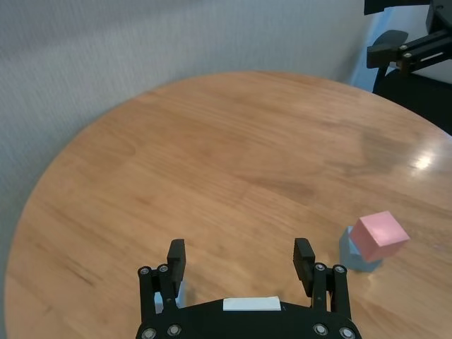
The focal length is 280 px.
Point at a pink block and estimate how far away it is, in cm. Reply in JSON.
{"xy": [377, 234], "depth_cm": 23.0}
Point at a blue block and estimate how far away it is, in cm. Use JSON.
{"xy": [352, 259], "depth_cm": 26.0}
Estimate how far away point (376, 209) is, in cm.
32.0
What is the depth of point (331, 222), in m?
0.309
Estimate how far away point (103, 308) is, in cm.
24.9
